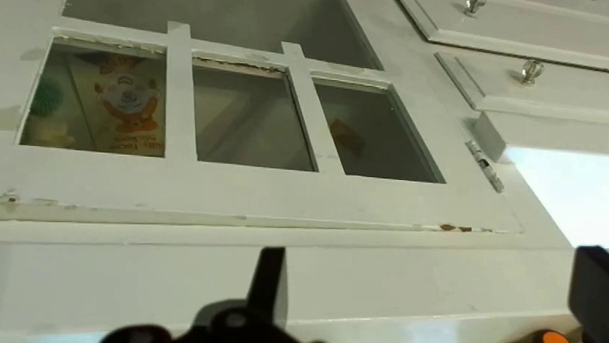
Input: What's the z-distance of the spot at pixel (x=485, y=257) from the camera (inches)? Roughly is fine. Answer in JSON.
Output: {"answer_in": 15}
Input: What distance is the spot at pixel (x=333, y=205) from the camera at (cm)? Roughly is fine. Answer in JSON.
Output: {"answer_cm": 44}
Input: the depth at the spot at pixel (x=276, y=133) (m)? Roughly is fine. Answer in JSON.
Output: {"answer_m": 0.53}
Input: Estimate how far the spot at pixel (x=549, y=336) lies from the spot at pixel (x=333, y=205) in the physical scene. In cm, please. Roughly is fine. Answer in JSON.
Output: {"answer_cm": 19}
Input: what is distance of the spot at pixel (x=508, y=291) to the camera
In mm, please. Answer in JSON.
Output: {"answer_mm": 371}
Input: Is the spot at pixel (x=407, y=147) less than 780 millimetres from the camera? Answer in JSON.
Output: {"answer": true}
